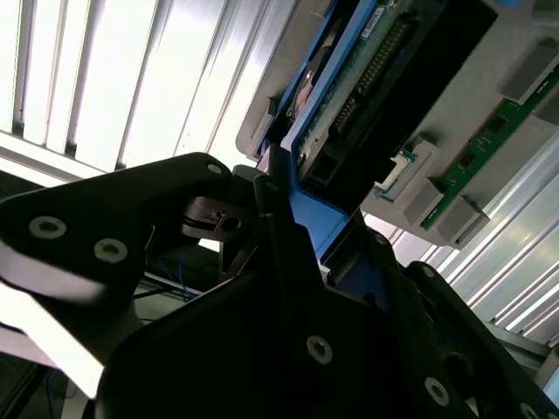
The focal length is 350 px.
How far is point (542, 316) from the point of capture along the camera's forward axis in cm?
35.7

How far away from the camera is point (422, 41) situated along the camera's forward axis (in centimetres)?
9.1

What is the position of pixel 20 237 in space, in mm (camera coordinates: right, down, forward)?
(-46, 5, 62)

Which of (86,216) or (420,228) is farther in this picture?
(420,228)

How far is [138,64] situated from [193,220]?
185 millimetres

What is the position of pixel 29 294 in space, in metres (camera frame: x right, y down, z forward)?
(-0.046, 0.016, 0.064)

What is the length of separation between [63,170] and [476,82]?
320mm

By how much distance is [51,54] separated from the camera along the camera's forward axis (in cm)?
23.6

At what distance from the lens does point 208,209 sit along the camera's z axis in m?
0.103

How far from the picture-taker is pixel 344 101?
10.9cm

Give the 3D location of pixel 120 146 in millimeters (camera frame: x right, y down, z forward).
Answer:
(-124, -48, 271)

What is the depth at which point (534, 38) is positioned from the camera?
21.8 cm

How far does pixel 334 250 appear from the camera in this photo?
0.419ft

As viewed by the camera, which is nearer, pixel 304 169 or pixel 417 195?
pixel 304 169

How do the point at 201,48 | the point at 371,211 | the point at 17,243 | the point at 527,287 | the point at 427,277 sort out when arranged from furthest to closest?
the point at 527,287
the point at 371,211
the point at 201,48
the point at 427,277
the point at 17,243

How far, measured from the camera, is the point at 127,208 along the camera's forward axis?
0.258 ft

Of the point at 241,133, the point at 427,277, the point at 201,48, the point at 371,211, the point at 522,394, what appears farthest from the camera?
the point at 371,211

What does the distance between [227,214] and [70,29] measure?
211 millimetres

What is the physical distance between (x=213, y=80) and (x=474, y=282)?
0.991 feet

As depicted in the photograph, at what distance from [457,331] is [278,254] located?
6.0cm

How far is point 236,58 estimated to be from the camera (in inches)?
9.28

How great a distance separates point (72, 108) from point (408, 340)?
27.6cm

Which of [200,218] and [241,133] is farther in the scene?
[241,133]
